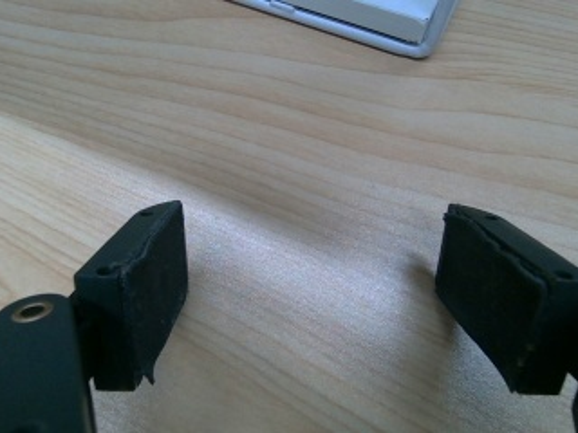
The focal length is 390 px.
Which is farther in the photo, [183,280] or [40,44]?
[40,44]

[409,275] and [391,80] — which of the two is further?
[391,80]

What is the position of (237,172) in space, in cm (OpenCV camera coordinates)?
(-1.6, -1.4, 12.2)

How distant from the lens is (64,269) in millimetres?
106

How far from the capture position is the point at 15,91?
136mm

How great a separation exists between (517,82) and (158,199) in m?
0.13

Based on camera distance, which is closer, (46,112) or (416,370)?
(416,370)

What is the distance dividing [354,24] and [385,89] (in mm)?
29

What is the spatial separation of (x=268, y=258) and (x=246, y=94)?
0.205ft

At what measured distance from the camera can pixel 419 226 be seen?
0.12 meters

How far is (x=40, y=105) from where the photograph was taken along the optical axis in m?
0.13

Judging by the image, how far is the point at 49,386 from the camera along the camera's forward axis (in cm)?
4.8

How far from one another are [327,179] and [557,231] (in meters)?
0.07

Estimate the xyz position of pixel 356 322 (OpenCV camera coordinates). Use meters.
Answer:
(0.017, 0.027, 0.101)

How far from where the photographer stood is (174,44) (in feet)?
0.49

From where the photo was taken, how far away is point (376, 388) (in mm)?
93

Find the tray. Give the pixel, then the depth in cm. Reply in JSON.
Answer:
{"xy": [387, 22], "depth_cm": 14.1}

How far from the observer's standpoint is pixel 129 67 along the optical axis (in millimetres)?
143
